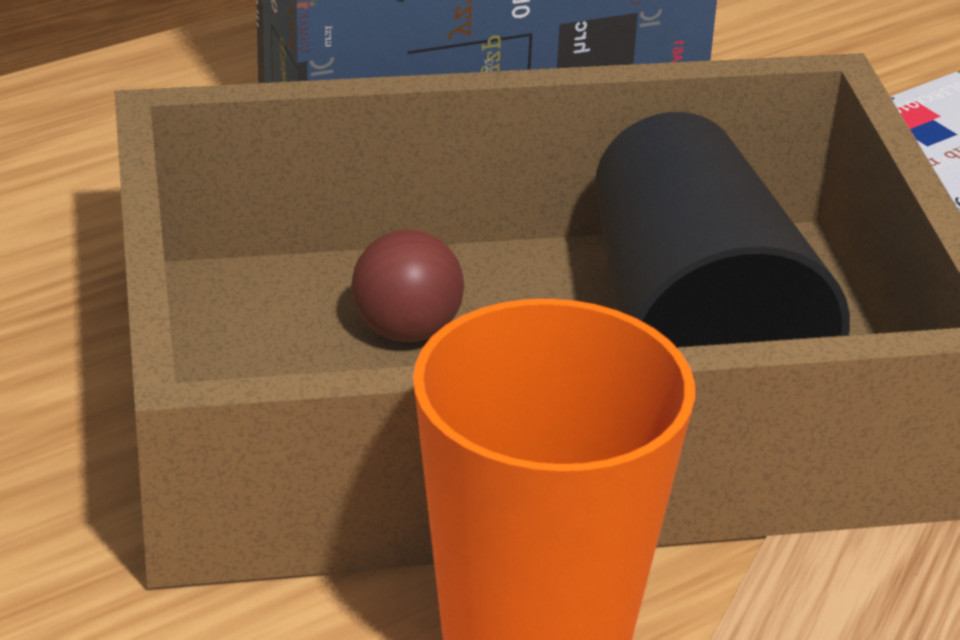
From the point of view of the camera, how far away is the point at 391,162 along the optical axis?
890 millimetres

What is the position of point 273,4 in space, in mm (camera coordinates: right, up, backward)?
(-86, 131, -936)

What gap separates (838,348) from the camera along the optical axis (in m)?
0.748

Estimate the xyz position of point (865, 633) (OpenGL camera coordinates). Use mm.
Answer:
(128, -104, -746)

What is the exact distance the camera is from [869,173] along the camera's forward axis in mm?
875

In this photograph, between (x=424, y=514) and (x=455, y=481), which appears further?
(x=424, y=514)

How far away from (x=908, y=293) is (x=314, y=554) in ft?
0.812

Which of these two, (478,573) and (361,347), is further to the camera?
(361,347)

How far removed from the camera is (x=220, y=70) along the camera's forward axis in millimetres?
1035

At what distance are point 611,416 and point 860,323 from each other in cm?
20.6

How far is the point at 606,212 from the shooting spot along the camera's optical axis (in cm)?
85.5

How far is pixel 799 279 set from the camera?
83.7cm

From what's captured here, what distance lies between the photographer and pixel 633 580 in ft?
2.237

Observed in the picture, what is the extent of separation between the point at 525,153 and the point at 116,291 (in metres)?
0.171

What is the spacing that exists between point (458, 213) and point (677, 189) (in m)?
0.121

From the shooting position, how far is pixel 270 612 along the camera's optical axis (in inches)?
29.41

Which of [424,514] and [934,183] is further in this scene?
[934,183]
